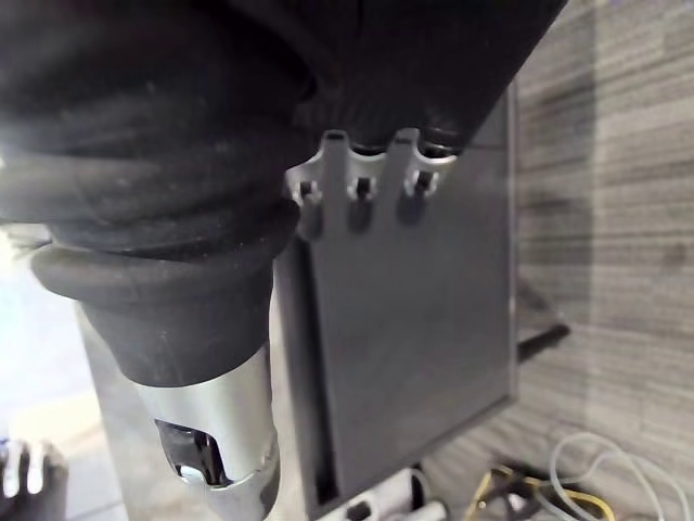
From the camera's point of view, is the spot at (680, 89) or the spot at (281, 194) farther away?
Looks like the spot at (680, 89).

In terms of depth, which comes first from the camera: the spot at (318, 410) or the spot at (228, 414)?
The spot at (228, 414), I think.

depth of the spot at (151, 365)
That's 6.3 centimeters.

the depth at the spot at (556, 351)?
I'd say 64.1 centimeters.

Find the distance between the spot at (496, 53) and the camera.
Around 6.4 centimeters.

